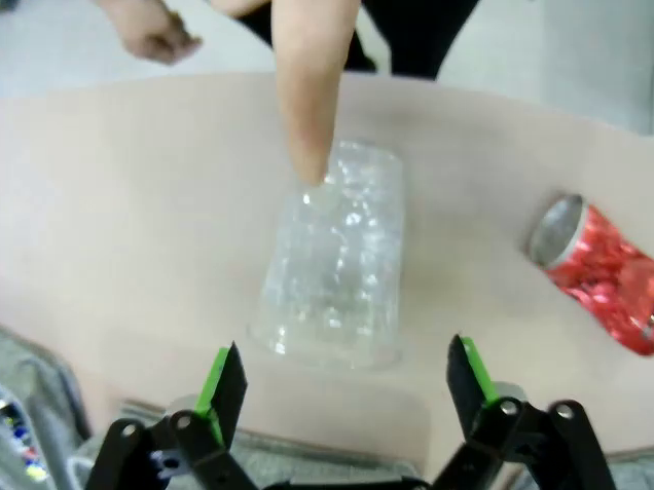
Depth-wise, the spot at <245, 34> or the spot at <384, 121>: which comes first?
The spot at <384, 121>
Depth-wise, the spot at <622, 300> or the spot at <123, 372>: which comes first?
The spot at <622, 300>
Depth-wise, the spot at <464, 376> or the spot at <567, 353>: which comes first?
The spot at <464, 376>
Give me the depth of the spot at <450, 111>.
22.0 cm
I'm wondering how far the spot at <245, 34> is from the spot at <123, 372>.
111.6 cm
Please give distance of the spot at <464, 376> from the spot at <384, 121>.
16.7 cm
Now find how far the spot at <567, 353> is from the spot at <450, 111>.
18.8 cm
